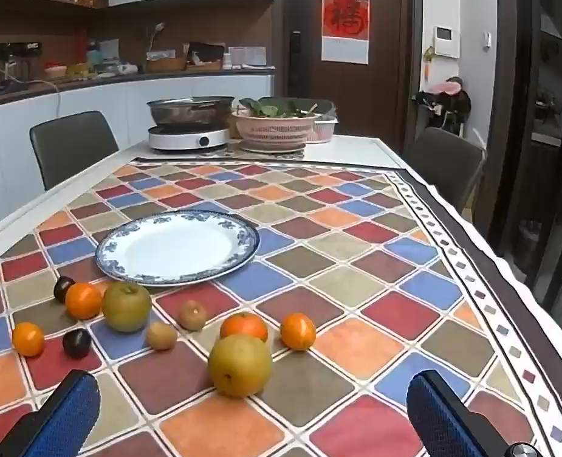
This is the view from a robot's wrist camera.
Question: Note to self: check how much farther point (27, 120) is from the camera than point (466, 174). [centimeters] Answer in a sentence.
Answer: Depth-wise, point (27, 120) exceeds point (466, 174) by 39.4 cm.

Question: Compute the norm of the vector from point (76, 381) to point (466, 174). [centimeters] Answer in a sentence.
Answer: Point (466, 174) lies at a distance from point (76, 381) of about 87.9 cm.

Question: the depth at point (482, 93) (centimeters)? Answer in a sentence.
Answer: The picture puts point (482, 93) at a depth of 188.7 cm.

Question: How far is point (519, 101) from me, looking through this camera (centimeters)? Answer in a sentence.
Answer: Along the camera's viewing axis, point (519, 101) is 167.4 cm out.

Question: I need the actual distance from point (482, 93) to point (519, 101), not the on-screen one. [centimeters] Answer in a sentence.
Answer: In the real scene, point (482, 93) and point (519, 101) are separated by 26.1 cm, point to point.

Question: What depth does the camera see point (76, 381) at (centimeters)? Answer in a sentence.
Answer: From the viewpoint of this photo, point (76, 381) is 8.8 cm away.

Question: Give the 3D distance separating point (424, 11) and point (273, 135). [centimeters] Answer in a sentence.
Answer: The distance from point (424, 11) to point (273, 135) is 192.3 cm.

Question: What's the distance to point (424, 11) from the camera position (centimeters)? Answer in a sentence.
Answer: The distance between the lens and point (424, 11) is 208.3 cm.

